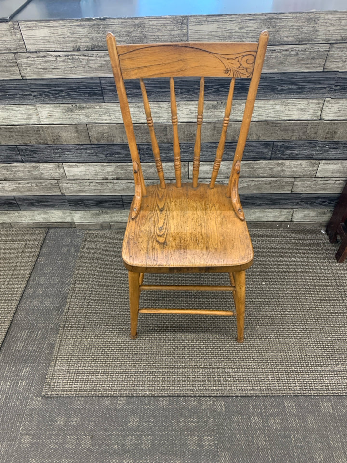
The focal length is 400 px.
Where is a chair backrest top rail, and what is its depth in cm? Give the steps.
Position in the image: (188, 60)
Opposite edges: (119, 61), (254, 59)
Span in the image = sqrt((254 - 119)**2 + (61 - 59)**2) = 135 px
Physical span ~ 36.0 cm
Distance = focal length * physical span / span in the image = 400 * 36.0 / 135 = 106.7 cm
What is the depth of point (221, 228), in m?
1.19
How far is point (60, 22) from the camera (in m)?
1.23
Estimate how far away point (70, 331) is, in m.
1.42
